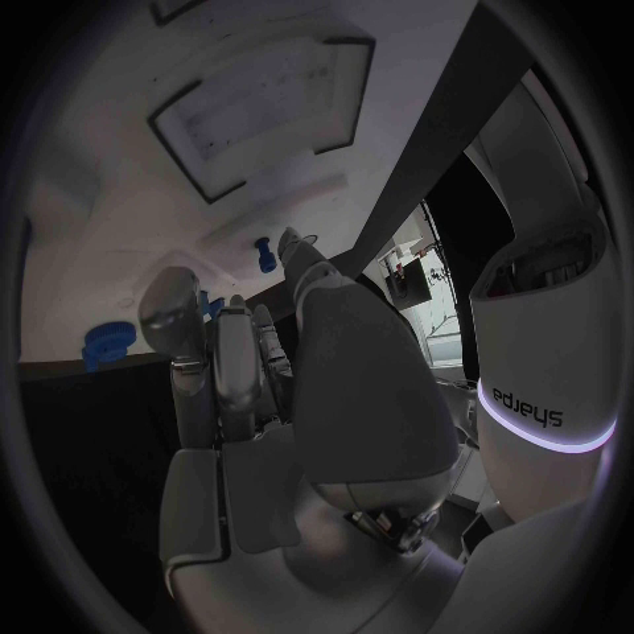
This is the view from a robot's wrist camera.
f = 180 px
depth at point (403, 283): 1699 millimetres.
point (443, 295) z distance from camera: 3255 millimetres.
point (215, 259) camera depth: 125 millimetres.
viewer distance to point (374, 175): 122 millimetres.
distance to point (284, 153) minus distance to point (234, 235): -51 millimetres.
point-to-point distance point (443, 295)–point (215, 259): 4298 millimetres.
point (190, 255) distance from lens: 107 millimetres.
